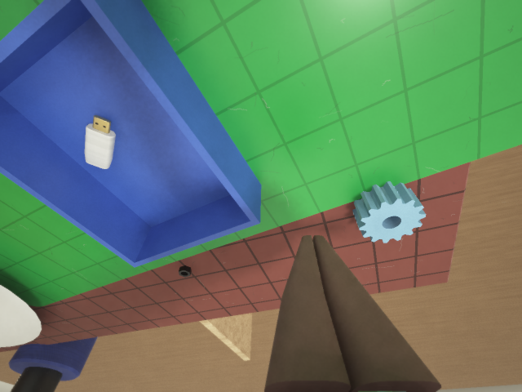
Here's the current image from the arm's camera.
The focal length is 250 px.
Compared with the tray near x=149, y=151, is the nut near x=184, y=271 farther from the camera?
yes
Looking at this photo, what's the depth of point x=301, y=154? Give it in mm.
Close to 150 mm.
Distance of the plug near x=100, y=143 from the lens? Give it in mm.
Roughly 136 mm.
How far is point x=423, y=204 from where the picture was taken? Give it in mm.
Close to 174 mm.
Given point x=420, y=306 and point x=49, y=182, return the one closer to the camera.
Pretty sure it's point x=49, y=182.
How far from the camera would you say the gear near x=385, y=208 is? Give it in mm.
About 153 mm.
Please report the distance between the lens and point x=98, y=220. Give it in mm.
I'd estimate 152 mm.
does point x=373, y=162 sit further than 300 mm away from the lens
no
